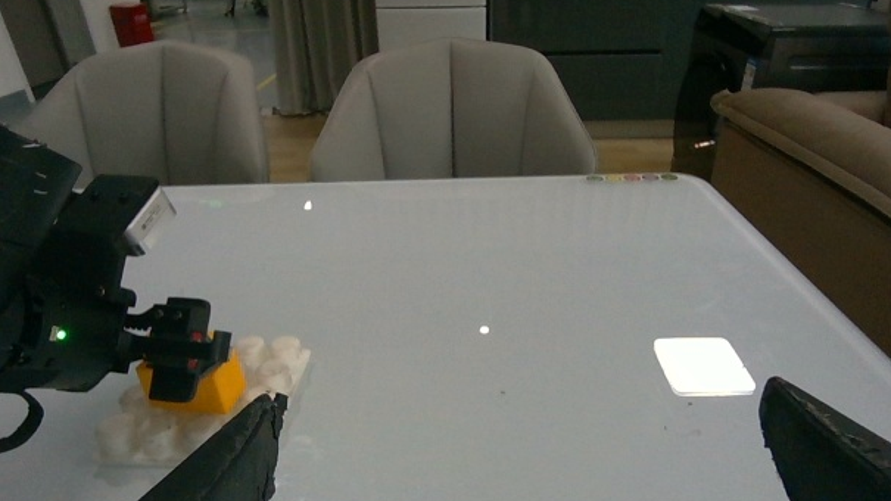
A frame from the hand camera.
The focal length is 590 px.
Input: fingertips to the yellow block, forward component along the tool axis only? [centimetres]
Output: The yellow block: 24.7 cm.
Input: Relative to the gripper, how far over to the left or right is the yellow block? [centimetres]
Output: About 17.2 cm to the left.
